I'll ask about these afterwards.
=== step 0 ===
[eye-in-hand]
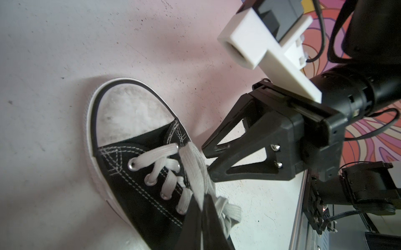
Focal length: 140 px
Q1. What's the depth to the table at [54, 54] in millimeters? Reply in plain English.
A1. That's 122 mm.

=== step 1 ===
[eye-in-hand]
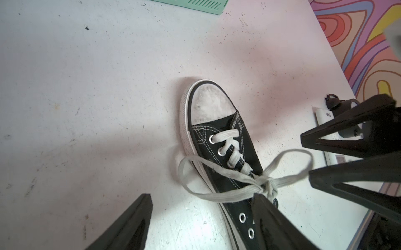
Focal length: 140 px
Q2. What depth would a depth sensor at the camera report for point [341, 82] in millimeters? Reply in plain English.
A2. Around 444 mm.

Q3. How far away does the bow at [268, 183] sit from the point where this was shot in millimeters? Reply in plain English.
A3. Close to 148 mm.

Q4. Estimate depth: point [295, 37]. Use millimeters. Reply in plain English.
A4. The camera is 389 mm from point [295, 37].

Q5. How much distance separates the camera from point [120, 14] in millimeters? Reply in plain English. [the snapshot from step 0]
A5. Approximately 178 mm.

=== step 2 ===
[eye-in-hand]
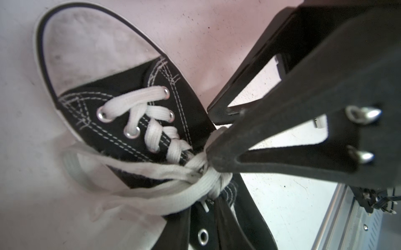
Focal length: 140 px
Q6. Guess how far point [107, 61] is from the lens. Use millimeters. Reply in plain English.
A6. I'd estimate 90 mm.

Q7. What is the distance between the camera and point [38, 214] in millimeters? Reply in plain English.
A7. It's roughly 89 mm from the lens.

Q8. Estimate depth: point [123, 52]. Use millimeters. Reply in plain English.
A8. About 97 mm.

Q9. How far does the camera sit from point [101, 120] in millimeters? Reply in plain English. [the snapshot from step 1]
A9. It's roughly 144 mm from the lens.

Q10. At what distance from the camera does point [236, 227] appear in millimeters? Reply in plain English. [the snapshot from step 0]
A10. Roughly 188 mm from the viewpoint.

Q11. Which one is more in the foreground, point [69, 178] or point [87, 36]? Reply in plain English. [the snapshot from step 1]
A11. Point [69, 178], by the look of it.

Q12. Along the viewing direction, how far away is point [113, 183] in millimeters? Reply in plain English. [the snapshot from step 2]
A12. 108 mm, roughly.

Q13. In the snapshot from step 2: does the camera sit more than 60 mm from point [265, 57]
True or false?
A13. true

